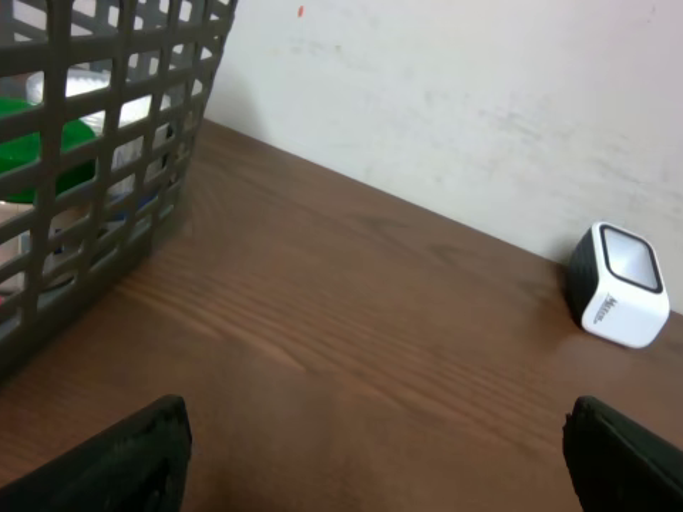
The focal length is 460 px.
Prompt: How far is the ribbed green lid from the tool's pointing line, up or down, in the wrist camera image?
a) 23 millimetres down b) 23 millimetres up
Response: b

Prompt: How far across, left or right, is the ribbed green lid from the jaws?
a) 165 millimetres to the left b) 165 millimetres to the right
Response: a

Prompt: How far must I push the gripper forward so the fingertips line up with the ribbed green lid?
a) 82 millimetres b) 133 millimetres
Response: b

